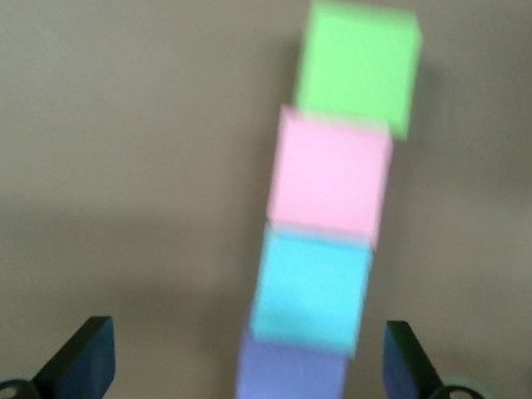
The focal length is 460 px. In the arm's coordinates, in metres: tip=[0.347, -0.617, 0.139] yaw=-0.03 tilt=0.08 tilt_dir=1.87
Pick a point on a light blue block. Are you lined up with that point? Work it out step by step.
Light blue block: pixel (313, 277)
Going straight down, the gripper lands at: (264, 278)
Gap right in the image ≈ 0.027 m
Gap up in the image ≈ 0.000 m
Image right, in the arm's axes = (cos(yaw), sin(yaw)) = (cos(-0.03), sin(-0.03)) = (1.000, -0.030)
Image up, in the arm's axes = (-sin(yaw), cos(yaw)) = (0.030, 1.000)
Move = gap right × image right + gap up × image up = 0.027 × (1.000, -0.030) + 0.000 × (0.030, 1.000) = (0.027, -0.001) m
New position = tip + move = (0.347, -0.617) + (0.027, -0.001) = (0.374, -0.618) m
Length of the move = √(0.027² + (-0.001)²) = 0.027 m
Lined up (within 0.02 m)? 0.027 ≥ 0.02, so no
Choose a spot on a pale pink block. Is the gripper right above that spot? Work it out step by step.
Pale pink block: pixel (331, 161)
Going straight down, the gripper lands at: (264, 278)
Gap right in the image ≈ 0.037 m
Gap up in the image ≈ 0.064 m
Image right, in the arm's axes = (cos(yaw), sin(yaw)) = (cos(-0.03), sin(-0.03)) = (1.000, -0.030)
Image up, in the arm's axes = (-sin(yaw), cos(yaw)) = (0.030, 1.000)
Move = gap right × image right + gap up × image up = 0.037 × (1.000, -0.030) + 0.064 × (0.030, 1.000) = (0.039, 0.063) m
New position = tip + move = (0.347, -0.617) + (0.039, 0.063) = (0.386, -0.554) m
Length of the move = √(0.039² + 0.063²) = 0.074 m
Lined up (within 0.02 m)? 0.074 ≥ 0.02, so no
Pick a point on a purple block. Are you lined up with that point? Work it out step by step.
Purple block: pixel (289, 394)
Going straight down, the gripper lands at: (264, 278)
Gap right in the image ≈ 0.013 m
Gap up in the image ≈ -0.068 m
Image right, in the arm's axes = (cos(yaw), sin(yaw)) = (cos(-0.03), sin(-0.03)) = (1.000, -0.030)
Image up, in the arm's axes = (-sin(yaw), cos(yaw)) = (0.030, 1.000)
Move = gap right × image right + gap up × image up = 0.013 × (1.000, -0.030) + (-0.068) × (0.030, 1.000) = (0.011, -0.068) m
New position = tip + move = (0.347, -0.617) + (0.011, -0.068) = (0.358, -0.685) m
Length of the move = √(0.011² + (-0.068)²) = 0.069 m
Lined up (within 0.02 m)? 0.069 ≥ 0.02, so no
